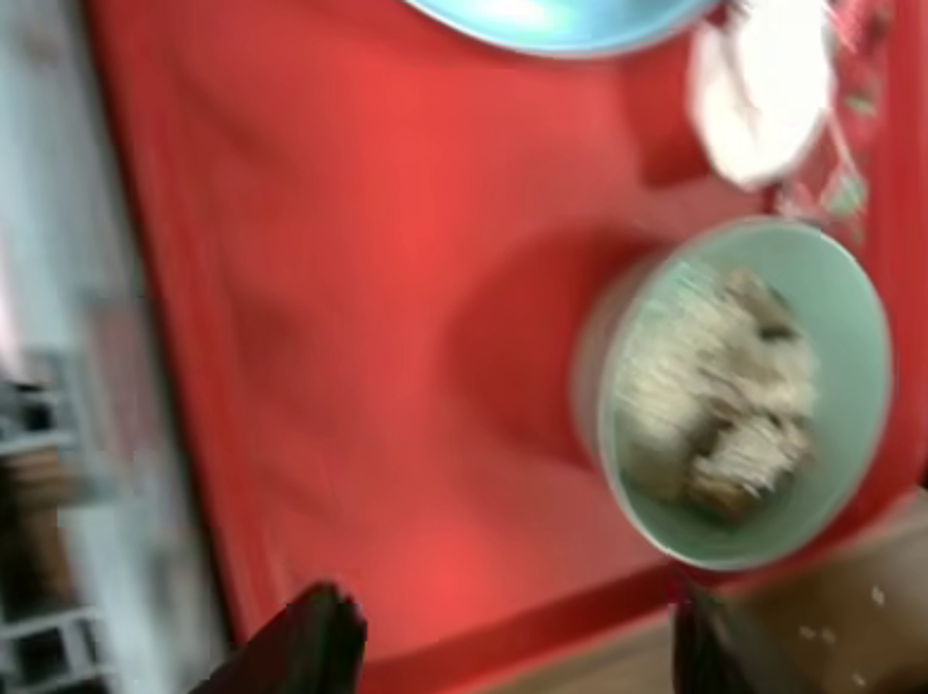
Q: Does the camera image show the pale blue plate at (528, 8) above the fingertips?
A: Yes
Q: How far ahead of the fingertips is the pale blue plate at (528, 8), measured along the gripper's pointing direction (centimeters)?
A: Approx. 18.6 cm
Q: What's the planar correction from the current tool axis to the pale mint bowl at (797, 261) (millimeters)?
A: Right by 101 mm / down by 22 mm
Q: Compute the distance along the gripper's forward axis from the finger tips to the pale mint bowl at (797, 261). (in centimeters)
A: Approx. 19.3 cm
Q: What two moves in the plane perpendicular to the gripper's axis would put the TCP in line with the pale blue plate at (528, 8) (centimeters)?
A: Right by 0.3 cm / up by 6.1 cm
